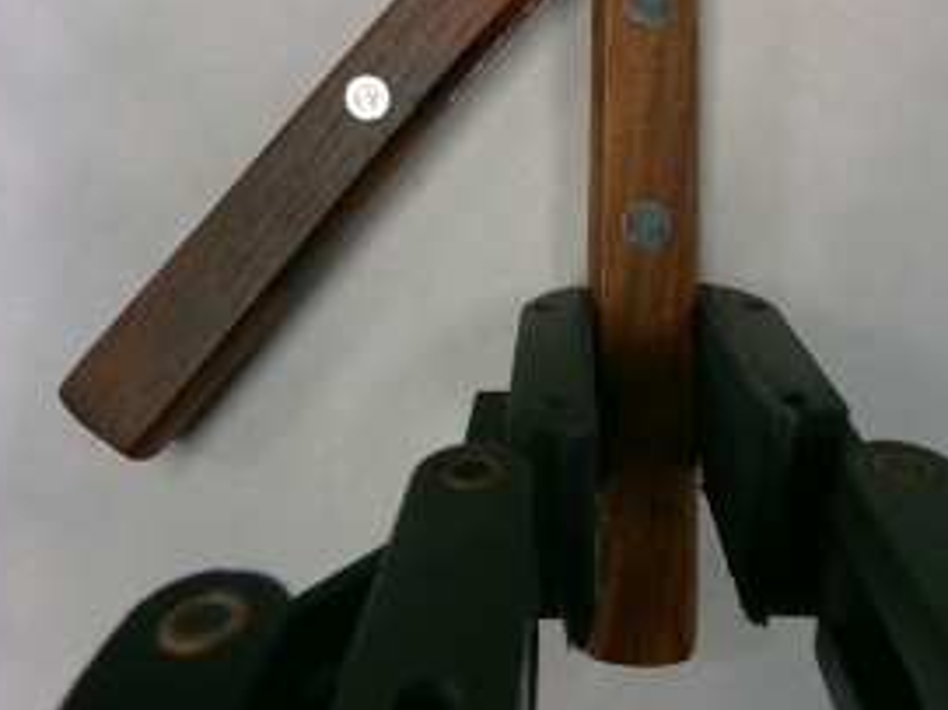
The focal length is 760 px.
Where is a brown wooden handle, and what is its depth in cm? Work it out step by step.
Position in the image: (145, 375)
Edge pixels: (287, 125), (373, 197)
Size in pixels = sqrt((373 - 287)**2 + (197 - 125)**2) = 112 px
Real size ~ 1.4 cm
Depth = focal length * real size / size in pixels = 760 * 1.4 / 112 = 9.5 cm
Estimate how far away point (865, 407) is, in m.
0.109
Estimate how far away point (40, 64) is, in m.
0.111
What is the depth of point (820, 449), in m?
0.067
